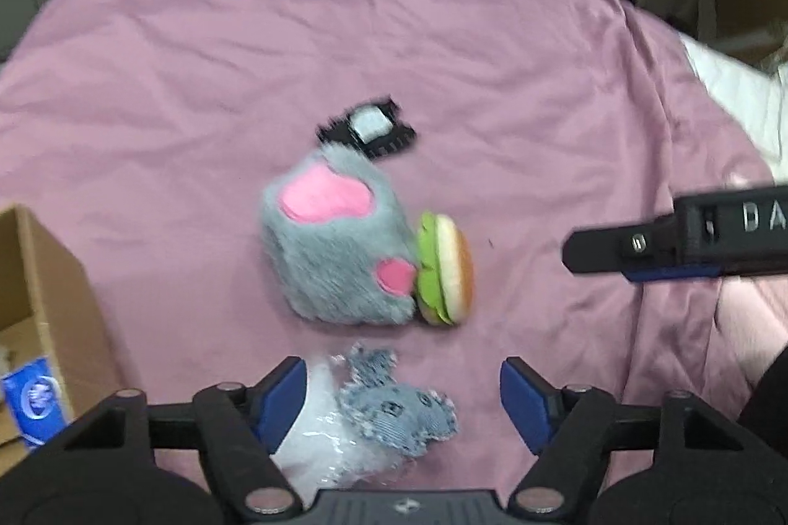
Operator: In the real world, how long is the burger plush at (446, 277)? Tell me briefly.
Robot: It's 5.9 cm long.
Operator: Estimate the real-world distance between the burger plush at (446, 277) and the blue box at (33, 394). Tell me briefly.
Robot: I get 23.0 cm.
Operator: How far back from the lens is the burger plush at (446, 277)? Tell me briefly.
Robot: Roughly 23.6 cm from the viewpoint.
